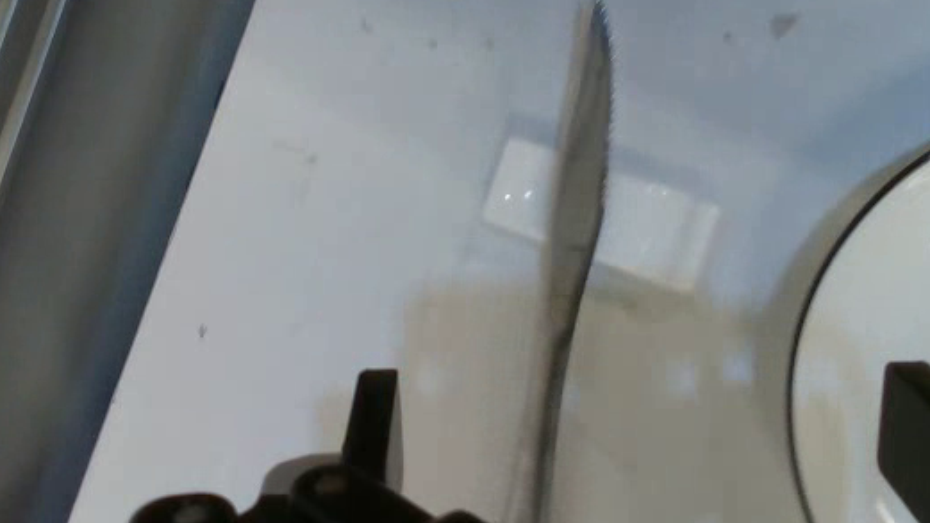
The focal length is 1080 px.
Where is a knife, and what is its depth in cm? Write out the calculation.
Location: (586, 118)
Endpoints: (545, 265), (588, 271)
Apparent size = √((588 - 545)² + (271 - 265)²) = 43 px
True size ≈ 1.5 cm
Depth = focal length · true size / apparent size = 1080 · 1.5 / 43 = 37.7 cm
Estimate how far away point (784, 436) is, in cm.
34.0
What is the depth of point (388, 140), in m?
0.392
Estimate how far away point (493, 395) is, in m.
0.372
